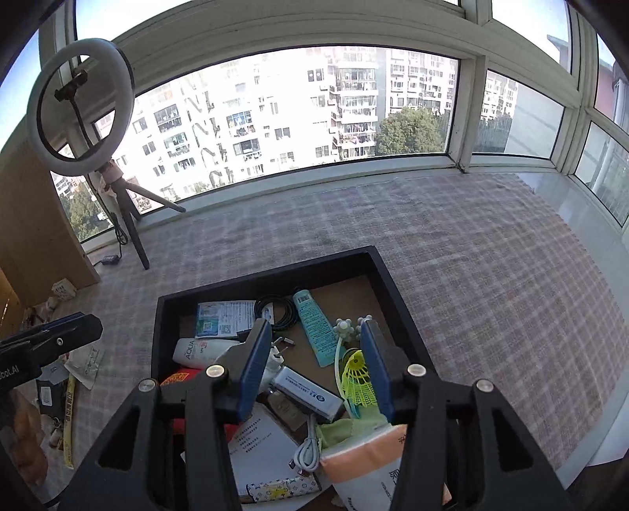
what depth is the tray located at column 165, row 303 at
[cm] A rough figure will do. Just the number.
29
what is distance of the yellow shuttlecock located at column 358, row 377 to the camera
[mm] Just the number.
194
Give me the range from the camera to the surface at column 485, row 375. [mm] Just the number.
229
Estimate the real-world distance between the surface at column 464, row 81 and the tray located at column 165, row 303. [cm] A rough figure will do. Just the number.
75
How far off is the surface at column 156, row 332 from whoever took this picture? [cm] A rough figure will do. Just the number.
26
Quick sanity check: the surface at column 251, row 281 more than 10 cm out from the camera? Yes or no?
yes
